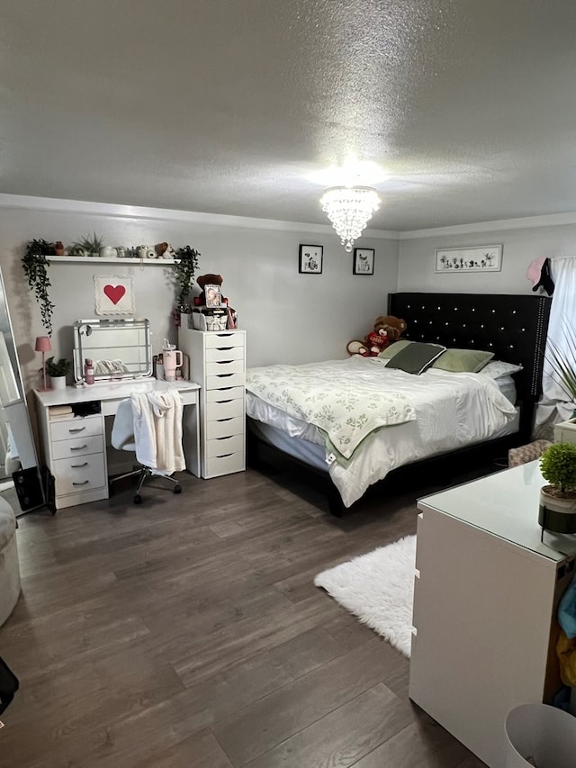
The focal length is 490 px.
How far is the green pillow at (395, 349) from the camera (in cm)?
531.6
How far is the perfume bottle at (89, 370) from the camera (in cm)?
398.2
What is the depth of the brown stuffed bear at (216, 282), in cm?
427.0
